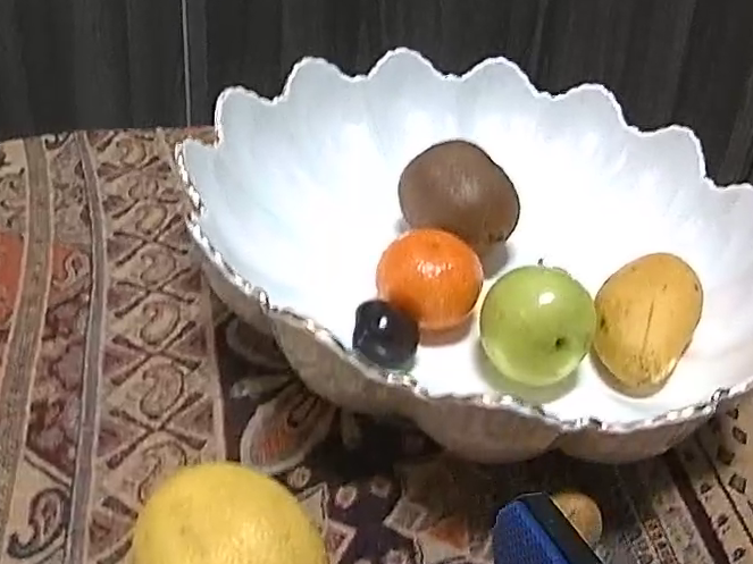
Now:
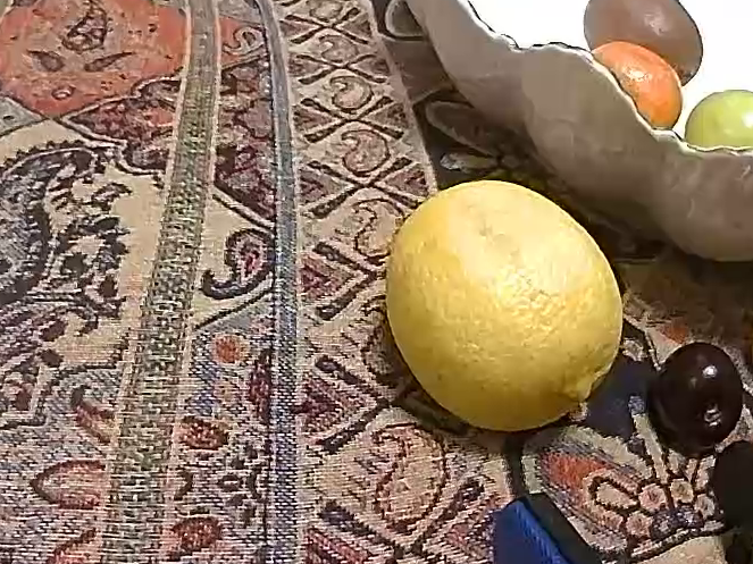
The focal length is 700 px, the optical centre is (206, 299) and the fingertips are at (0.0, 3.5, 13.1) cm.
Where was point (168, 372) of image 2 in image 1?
out of view
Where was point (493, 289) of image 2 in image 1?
out of view
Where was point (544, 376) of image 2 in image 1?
out of view
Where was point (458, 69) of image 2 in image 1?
[234, 307]
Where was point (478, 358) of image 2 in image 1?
out of view
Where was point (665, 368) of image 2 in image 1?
out of view
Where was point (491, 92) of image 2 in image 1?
[262, 329]
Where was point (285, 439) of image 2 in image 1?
out of view
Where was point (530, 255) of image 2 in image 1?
[218, 551]
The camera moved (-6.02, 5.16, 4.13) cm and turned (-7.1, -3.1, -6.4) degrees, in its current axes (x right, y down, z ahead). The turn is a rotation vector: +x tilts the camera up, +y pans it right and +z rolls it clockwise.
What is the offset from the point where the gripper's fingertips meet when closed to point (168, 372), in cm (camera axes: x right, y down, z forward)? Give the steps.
In image 1: out of view, so can't triangulate
Depth by eye ≈ 16.6 cm
Right of the camera = (x − centre x) × depth ÷ focal length = (168 − 206) × 16.6 ÷ 700 = -0.9 cm
Down from the camera = (y − centre y) × depth ÷ focal length = (372 − 299) × 16.6 ÷ 700 = 1.7 cm
From the fingertips = (right, down, depth) − fingertips = (-0.9, 1.7, 16.6) − (0.0, 3.5, 13.1) = (-0.9, -1.8, 3.5) cm
Between the fingers? no
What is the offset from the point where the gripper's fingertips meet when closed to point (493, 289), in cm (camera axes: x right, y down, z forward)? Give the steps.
In image 1: out of view, so can't triangulate
Depth by eye ≈ 13.2 cm
Right of the camera ≈ 5.7 cm
Down from the camera ≈ -0.2 cm
From the fingertips = (right, down, depth) − fingertips = (5.7, -0.2, 13.2) − (0.0, 3.5, 13.1) = (5.7, -3.7, 0.1) cm
Between the fingers? no
